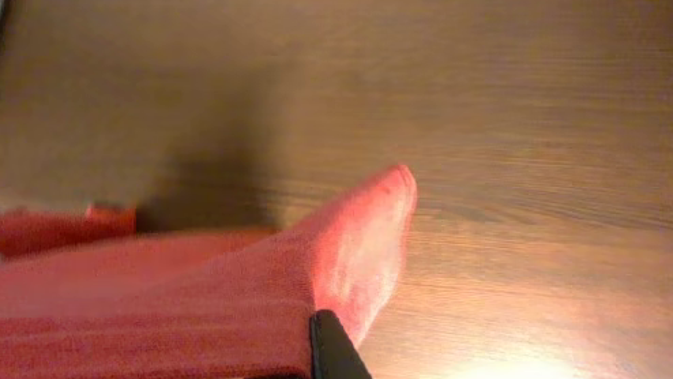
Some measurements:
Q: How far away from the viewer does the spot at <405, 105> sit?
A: It's about 20.2 in away.
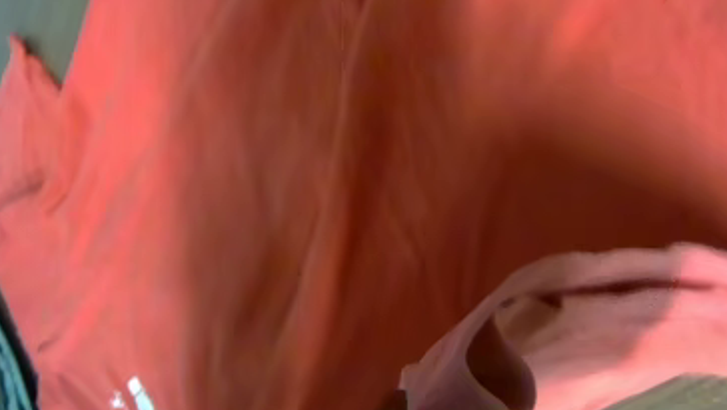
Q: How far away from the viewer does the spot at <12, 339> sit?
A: It's about 26.1 in away.
